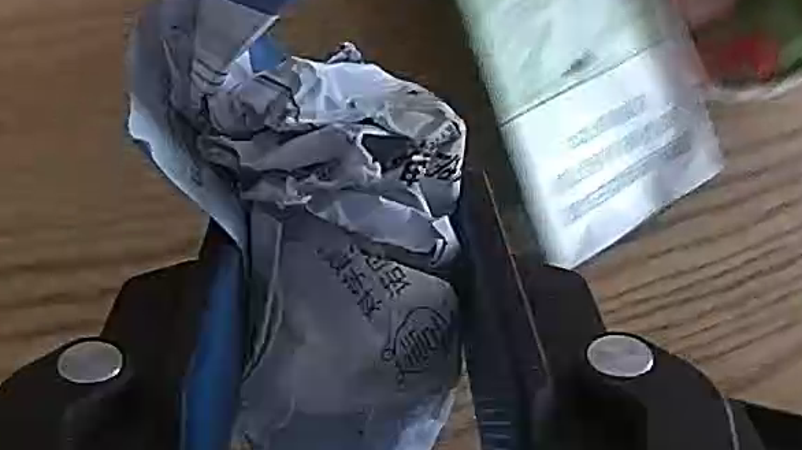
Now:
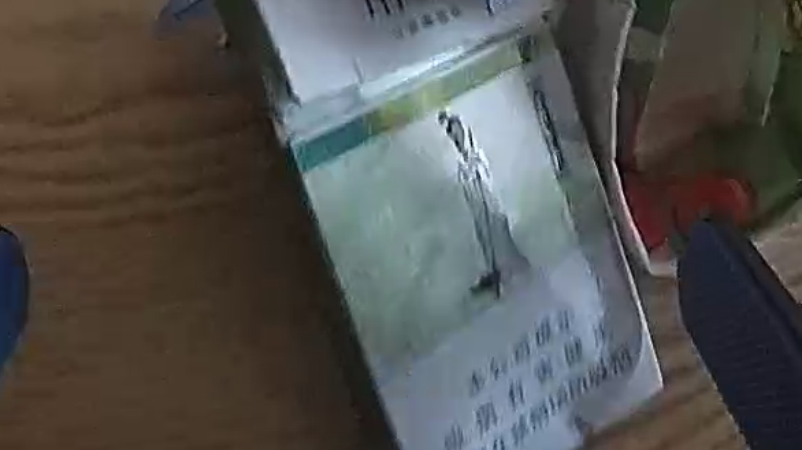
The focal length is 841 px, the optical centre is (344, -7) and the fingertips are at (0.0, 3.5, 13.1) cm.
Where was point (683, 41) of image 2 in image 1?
out of view
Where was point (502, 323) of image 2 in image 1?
[594, 97]
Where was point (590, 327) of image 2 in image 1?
[660, 114]
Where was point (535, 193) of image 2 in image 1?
[612, 8]
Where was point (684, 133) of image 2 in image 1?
[724, 3]
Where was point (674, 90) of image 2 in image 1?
out of view
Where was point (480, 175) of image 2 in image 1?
out of view
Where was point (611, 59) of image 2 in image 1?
out of view
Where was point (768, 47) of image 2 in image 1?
out of view
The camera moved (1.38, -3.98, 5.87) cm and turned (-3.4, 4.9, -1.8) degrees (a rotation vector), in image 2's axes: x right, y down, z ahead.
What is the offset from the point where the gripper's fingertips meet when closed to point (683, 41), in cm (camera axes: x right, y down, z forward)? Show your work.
Match in image 1: out of view, so can't triangulate
Depth by eye ≈ 14.9 cm
Right of the camera ≈ 6.4 cm
Down from the camera ≈ 0.9 cm
Offset = (right, down, depth) − fingertips = (6.4, 0.9, 14.9) − (0.0, 3.5, 13.1) = (6.4, -2.6, 1.8) cm
Between the fingers? no
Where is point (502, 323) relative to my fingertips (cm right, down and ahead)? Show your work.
Match in image 1: (594, 97)
Lens distortion: noticeable, but triangulation still works here
Corrected for the turn = (594, 97) rotated by (3.4, -4.9, 1.8) degrees = (514, 51)
Shift in y = 51 − 323 = -272 px
Pixels from centre = 51 − (-7) = 58 px
Depth = (focal length × move down − pixels from centre × move ahead) / shift = (841 × (-3.98) − 58 × 5.87) / (-272) = (-3347.18 − 340.46) / (-272) = -3687.64 / (-272) = 13.6 cm
Right of the camera ≈ 2.8 cm
Down from the camera ≈ 5.7 cm
Offset = (right, down, depth) − fingertips = (2.8, 5.7, 13.6) − (0.0, 3.5, 13.1) = (2.8, 2.2, 0.5) cm
Between the fingers? no
